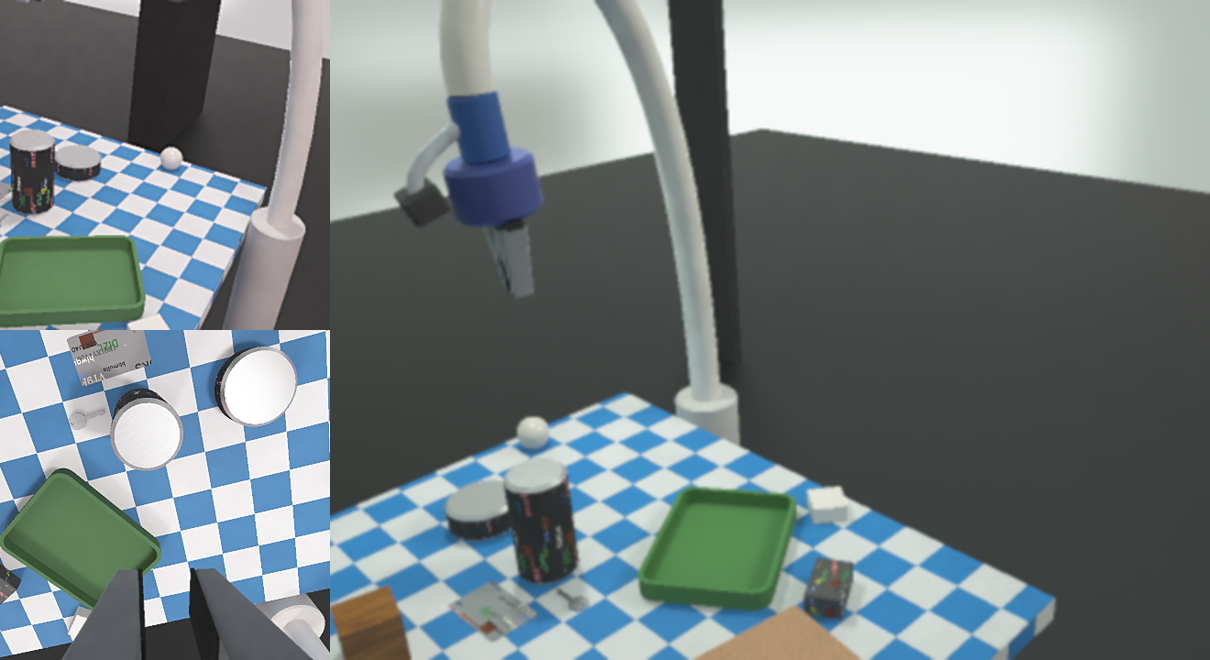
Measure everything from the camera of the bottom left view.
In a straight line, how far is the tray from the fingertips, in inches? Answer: 14.4 inches.
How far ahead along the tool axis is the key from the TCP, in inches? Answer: 12.5 inches.
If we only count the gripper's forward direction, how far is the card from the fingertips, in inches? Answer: 12.3 inches.
